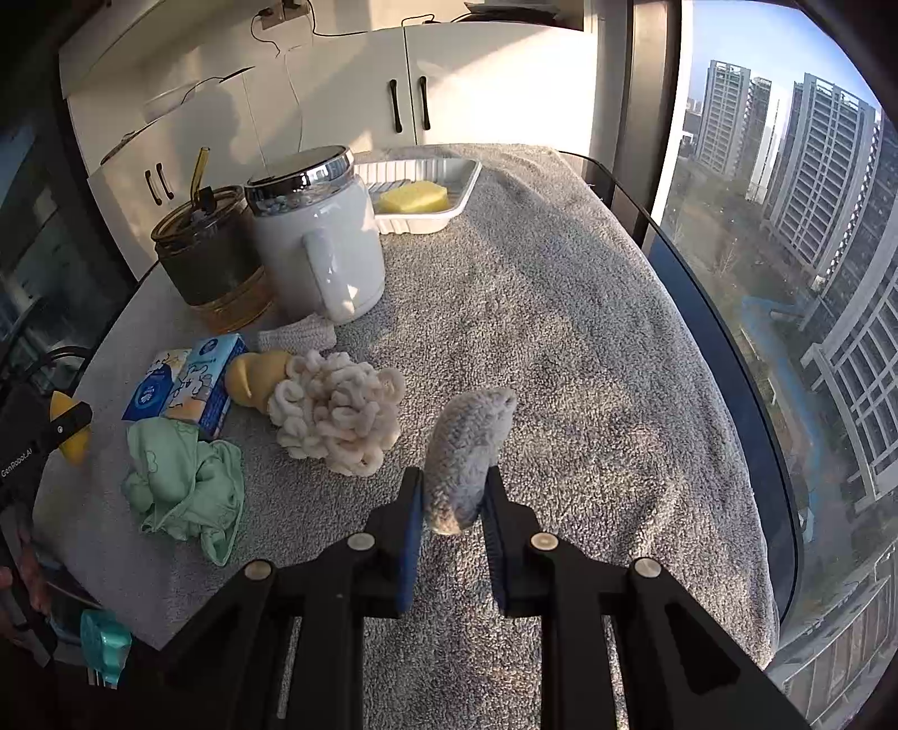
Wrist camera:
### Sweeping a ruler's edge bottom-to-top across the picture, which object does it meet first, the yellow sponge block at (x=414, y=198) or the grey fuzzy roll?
the grey fuzzy roll

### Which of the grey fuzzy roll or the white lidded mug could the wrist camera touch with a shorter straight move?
the grey fuzzy roll

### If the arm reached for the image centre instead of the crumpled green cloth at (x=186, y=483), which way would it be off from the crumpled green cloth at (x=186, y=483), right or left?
right

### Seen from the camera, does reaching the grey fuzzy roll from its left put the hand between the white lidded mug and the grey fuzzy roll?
yes

